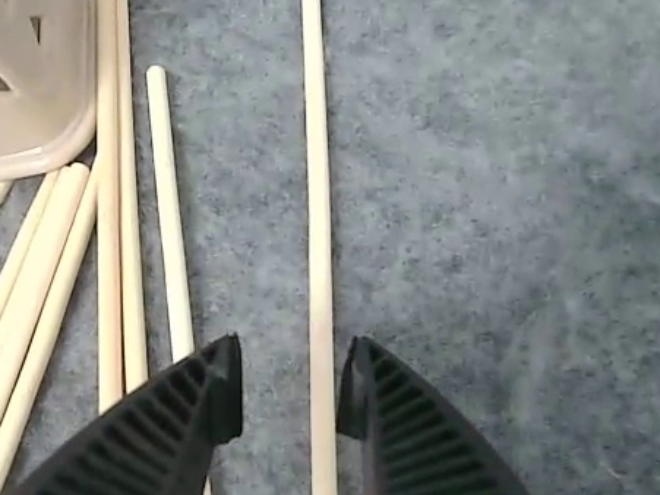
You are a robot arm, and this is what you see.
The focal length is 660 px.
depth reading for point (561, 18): 192 mm.
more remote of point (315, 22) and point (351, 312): Point (315, 22).
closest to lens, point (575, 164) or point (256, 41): Point (575, 164).
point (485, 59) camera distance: 191 mm.
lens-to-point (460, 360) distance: 162 mm.
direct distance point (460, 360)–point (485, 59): 86 mm.
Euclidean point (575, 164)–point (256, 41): 100 mm.
